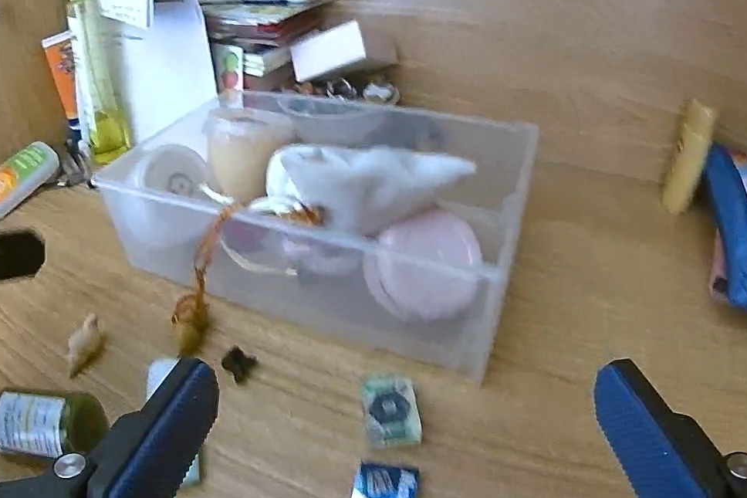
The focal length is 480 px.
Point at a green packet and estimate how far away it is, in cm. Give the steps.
Pixel: (389, 409)
Edge pixels: (363, 415), (418, 407)
Size in the image = sqrt((418 - 363)**2 + (415 - 407)**2) = 56 px
Real size ~ 2.6 cm
Depth = focal length * real size / size in the image = 480 * 2.6 / 56 = 22.3 cm
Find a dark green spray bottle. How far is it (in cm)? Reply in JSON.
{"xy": [34, 422], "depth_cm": 15.4}
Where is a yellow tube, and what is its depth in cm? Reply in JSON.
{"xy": [691, 154], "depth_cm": 33.7}
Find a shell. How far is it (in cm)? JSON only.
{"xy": [84, 337], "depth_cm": 23.0}
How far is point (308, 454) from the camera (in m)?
0.203
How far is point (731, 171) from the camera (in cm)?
31.2
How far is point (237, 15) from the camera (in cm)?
34.9
